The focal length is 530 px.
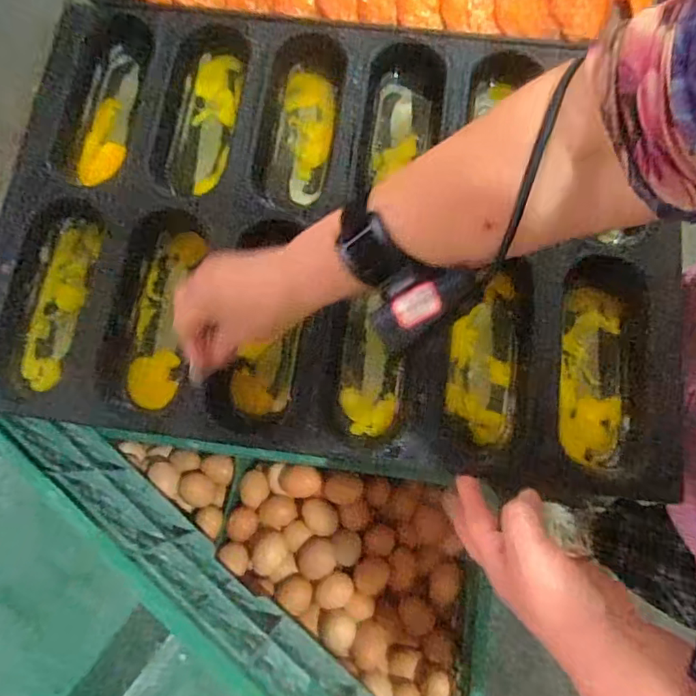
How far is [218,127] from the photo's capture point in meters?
0.526

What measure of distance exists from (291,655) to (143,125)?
21.79 inches

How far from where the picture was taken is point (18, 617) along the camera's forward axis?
0.639 m

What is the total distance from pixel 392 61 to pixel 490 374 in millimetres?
313

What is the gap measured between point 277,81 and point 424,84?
0.475 ft

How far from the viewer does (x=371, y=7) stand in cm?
52.8

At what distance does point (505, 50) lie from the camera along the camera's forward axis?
1.580 feet

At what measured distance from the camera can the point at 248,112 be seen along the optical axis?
498 millimetres

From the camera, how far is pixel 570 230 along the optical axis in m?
0.304

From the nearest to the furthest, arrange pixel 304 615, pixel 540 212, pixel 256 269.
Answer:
pixel 540 212, pixel 256 269, pixel 304 615

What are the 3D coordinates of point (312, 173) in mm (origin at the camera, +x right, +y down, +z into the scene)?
(-34, -172, 513)

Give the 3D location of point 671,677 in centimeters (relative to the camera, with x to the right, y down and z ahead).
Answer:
(17.0, 17.1, 28.2)

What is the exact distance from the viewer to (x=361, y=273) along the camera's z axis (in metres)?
0.337

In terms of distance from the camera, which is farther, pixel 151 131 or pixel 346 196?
pixel 151 131

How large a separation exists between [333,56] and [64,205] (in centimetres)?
29.2

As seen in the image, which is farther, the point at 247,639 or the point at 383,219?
the point at 247,639

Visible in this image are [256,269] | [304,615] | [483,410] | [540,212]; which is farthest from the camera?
[304,615]

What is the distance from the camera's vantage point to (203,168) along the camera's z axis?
524 mm

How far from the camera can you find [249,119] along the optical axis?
19.60 inches

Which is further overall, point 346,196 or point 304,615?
point 304,615

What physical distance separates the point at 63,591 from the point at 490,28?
781 millimetres

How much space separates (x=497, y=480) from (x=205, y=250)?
0.331m

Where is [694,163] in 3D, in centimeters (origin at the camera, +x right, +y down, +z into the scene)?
(15.3, -8.2, 22.3)
